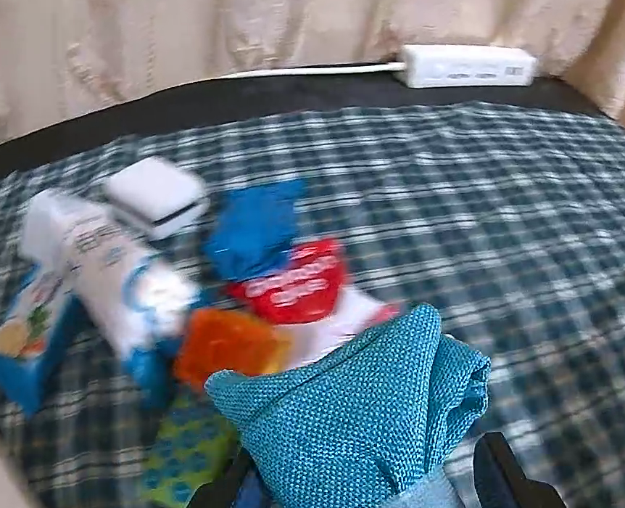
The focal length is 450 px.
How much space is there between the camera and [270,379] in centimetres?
10.0

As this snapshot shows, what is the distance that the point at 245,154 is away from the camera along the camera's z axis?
0.364 m

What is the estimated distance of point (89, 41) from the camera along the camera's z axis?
0.379m

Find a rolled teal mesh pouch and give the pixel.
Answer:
(377, 419)

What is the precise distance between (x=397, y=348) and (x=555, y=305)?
7.94 inches

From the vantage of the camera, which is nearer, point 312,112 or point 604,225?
point 604,225

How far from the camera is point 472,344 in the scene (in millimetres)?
230

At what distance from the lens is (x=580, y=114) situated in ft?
1.548

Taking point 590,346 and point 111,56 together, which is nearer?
point 590,346

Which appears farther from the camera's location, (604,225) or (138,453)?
(604,225)

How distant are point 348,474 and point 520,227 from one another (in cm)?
27.3

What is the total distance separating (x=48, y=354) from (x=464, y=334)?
233 mm

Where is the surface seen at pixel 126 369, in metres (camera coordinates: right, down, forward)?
(-0.101, 0.057, 0.219)

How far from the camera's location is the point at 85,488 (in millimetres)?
172

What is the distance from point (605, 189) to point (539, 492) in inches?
14.91

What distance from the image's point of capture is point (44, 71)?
38.0 cm

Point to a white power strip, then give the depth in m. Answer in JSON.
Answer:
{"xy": [468, 67], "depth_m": 0.474}

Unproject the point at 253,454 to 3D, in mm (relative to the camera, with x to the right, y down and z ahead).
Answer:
(-14, 44, 92)

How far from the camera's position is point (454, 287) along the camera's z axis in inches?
10.28
